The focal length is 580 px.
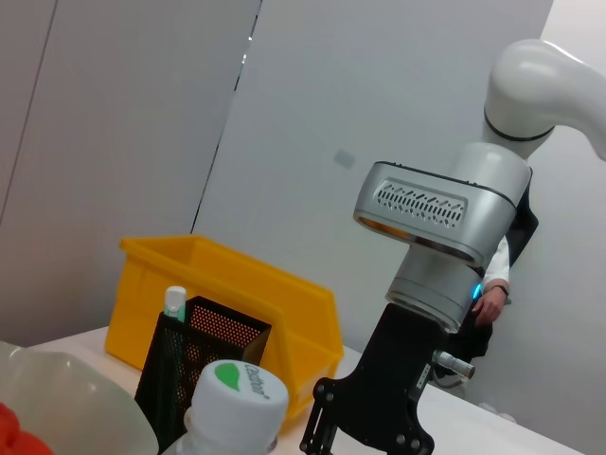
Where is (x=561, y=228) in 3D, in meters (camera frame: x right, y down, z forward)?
(1.148, -0.002, 2.508)

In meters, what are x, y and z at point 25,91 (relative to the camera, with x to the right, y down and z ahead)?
(-0.236, -0.121, 0.509)

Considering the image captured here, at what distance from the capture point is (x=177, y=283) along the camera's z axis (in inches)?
21.07

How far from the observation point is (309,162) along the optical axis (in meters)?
0.878

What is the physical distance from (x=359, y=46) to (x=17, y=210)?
0.523 metres

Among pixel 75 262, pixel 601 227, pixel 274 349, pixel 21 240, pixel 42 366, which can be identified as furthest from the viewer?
pixel 601 227

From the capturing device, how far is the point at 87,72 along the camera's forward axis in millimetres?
574

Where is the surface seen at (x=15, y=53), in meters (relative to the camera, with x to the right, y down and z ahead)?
(-0.233, -0.147, 0.486)

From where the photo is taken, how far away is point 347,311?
884 millimetres

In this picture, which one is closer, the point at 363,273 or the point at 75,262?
the point at 75,262

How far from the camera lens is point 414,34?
0.824m

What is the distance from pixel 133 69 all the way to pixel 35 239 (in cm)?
21.2

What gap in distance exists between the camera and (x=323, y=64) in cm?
85.8

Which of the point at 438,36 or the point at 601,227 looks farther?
the point at 601,227

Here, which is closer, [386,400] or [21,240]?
[386,400]

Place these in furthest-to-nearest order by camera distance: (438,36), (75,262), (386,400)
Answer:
(438,36)
(75,262)
(386,400)

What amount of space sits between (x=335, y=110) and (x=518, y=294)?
6.662 feet

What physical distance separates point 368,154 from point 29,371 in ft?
1.872

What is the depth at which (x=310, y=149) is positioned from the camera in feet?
2.873

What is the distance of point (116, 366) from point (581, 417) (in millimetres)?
2604

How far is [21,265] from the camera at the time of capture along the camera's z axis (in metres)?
0.582

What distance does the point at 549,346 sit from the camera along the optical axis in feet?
8.519

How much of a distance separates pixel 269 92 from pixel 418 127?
23.1 cm
